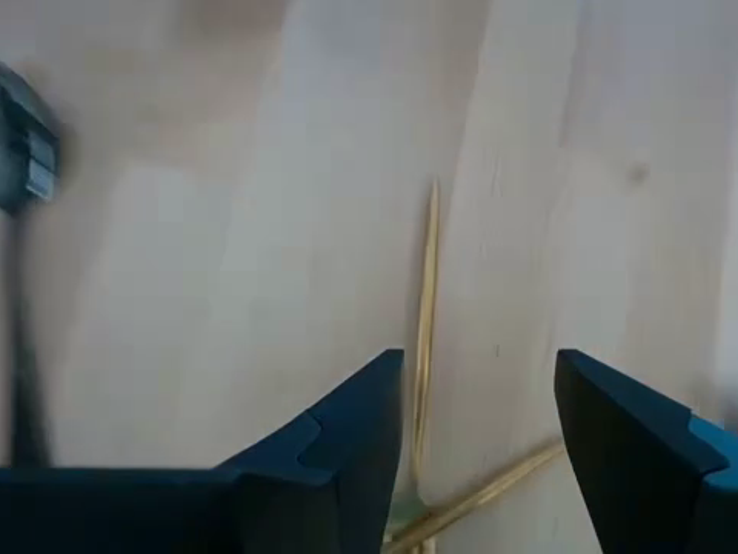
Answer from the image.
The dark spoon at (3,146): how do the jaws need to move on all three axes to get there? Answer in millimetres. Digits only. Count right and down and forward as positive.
[-177, -39, 100]
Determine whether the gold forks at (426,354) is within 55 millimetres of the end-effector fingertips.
no
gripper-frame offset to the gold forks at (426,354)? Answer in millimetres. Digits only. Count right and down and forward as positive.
[-13, 48, 96]
